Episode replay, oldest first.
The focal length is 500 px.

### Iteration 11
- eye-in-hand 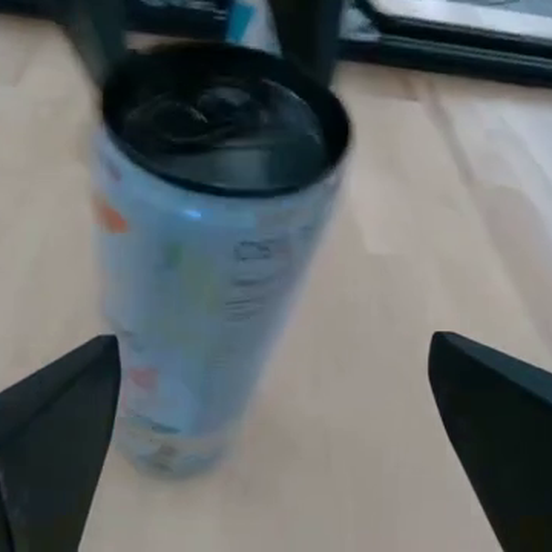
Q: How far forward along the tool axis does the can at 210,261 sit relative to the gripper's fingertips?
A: ~0.012 metres
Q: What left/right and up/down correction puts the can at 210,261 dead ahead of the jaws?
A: Left: 0.013 metres, then up: 0.018 metres

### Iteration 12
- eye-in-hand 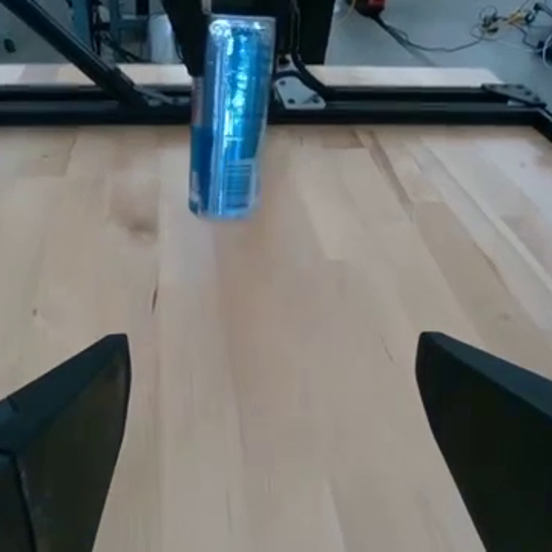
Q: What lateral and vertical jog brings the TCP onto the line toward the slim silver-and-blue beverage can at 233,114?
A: Left: 0.004 metres, then up: 0.038 metres

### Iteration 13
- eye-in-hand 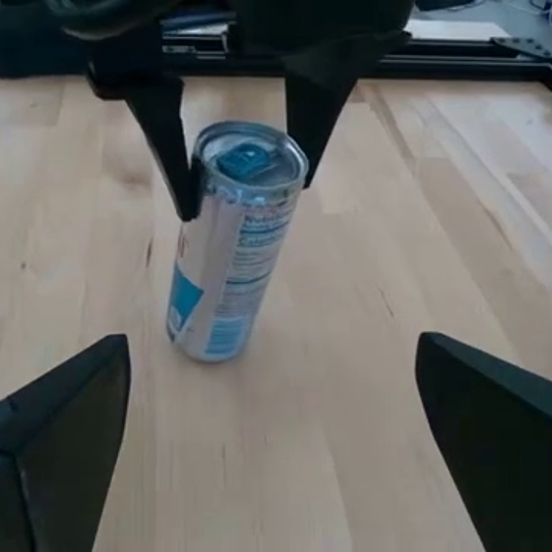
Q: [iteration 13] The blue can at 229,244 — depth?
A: ~0.235 metres
